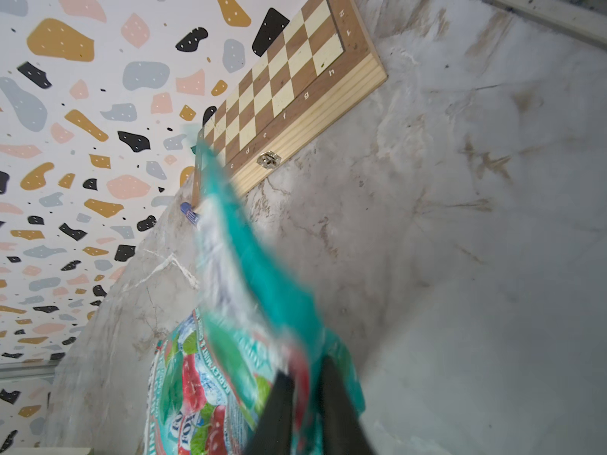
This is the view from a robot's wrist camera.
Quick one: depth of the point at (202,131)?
0.346 metres
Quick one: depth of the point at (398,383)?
0.134 metres
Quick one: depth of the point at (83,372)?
0.536 metres
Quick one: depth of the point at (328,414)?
0.068 metres
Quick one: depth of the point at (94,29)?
0.298 metres
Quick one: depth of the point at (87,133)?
0.373 metres
